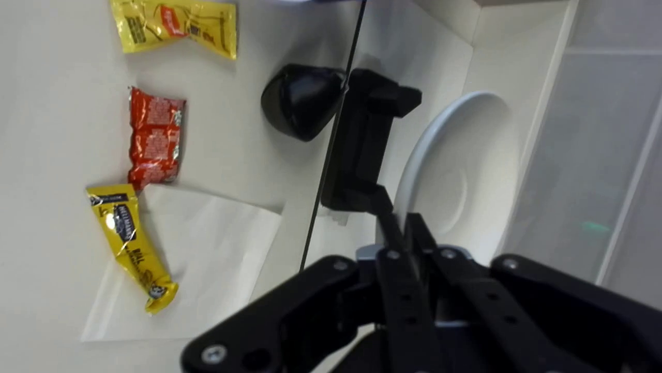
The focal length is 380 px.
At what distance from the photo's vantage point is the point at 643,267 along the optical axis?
425 mm

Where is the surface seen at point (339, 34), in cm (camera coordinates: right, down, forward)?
(0.5, -13.4, 33.2)

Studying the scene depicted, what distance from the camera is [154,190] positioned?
256 mm

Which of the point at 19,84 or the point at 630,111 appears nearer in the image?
the point at 19,84

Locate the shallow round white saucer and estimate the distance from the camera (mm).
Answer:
(461, 171), 222 mm

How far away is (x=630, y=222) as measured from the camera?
16.98 inches

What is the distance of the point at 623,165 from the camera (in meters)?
0.433

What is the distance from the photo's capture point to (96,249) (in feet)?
0.814

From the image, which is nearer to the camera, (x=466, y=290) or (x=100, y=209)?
(x=466, y=290)

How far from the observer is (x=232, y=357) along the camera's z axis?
0.273ft

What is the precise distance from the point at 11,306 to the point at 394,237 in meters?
0.235

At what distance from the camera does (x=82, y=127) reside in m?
0.225

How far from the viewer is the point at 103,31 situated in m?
0.220

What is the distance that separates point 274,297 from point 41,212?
7.72 inches

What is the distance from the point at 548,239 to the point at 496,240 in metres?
0.306

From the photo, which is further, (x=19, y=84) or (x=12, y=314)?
(x=12, y=314)

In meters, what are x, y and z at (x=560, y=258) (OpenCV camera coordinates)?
(0.289, 0.089, 0.484)

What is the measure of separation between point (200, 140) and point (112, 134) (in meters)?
0.057
